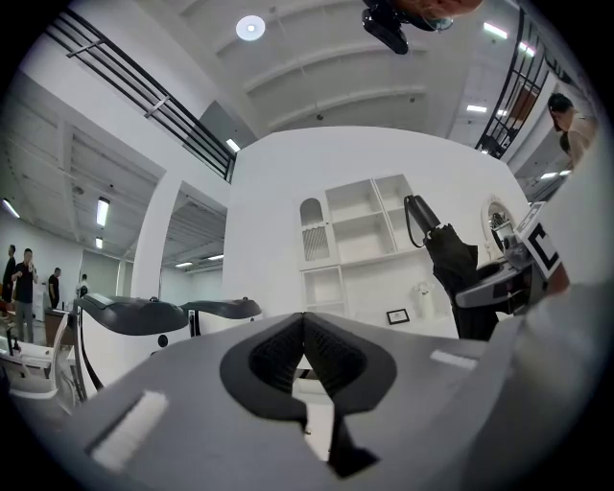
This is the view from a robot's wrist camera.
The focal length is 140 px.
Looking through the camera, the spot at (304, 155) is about 1.75 metres away.
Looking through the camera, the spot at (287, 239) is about 1.45 metres away.
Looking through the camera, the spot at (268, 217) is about 1.64 metres away.
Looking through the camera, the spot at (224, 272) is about 1.68 metres away.
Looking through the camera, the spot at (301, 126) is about 3.92 metres away.
